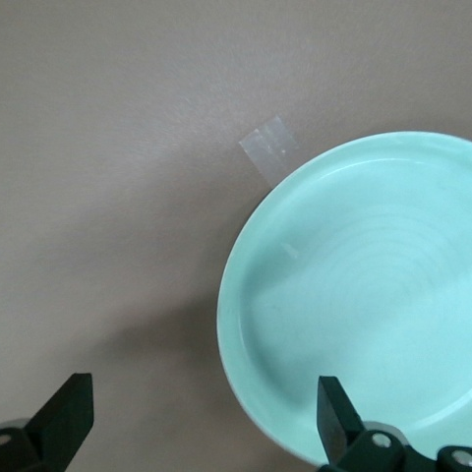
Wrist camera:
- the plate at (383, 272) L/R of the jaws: right
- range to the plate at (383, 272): 0.20 m
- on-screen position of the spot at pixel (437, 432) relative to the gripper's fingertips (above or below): below
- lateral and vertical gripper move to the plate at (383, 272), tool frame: right: 0.09 m and up: 0.04 m
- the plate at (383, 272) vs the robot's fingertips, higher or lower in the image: higher
